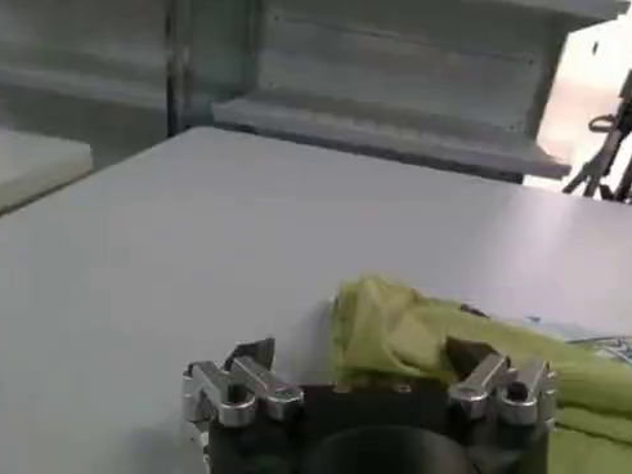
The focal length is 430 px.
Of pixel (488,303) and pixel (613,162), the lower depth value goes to pixel (488,303).
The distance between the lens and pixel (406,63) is 130.8 cm.
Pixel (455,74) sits 129.7 cm from the camera.
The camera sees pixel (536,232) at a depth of 42.8 cm.
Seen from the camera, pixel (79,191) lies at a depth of 37.4 cm.
